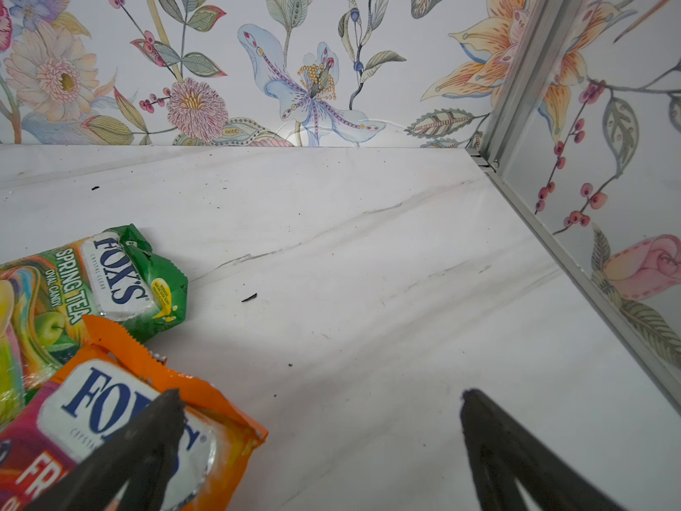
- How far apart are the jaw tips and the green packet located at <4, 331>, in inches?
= 8.1
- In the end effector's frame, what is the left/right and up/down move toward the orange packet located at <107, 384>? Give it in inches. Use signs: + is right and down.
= -4.0, 1.1
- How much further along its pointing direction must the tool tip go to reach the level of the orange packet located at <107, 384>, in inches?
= 1.2
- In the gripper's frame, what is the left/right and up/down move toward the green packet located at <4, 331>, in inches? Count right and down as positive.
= -7.5, 1.3
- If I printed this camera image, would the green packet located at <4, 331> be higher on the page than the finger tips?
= yes
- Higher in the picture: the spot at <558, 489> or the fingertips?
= the fingertips
